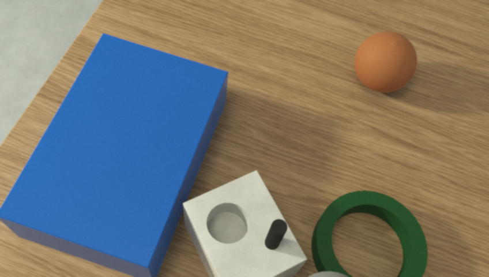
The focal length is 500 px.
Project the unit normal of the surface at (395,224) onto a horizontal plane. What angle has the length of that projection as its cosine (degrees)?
0
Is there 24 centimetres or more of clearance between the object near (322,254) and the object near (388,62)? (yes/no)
no
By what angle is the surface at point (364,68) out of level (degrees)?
76
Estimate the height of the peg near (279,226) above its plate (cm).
4
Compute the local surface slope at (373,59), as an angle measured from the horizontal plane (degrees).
50
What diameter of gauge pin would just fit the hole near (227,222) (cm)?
4
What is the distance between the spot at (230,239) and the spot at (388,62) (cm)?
25
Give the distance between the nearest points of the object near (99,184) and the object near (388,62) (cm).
15
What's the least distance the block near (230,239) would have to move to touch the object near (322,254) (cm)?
2
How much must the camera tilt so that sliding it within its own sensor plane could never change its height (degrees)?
28
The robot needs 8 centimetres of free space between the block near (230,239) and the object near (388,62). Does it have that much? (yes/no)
yes
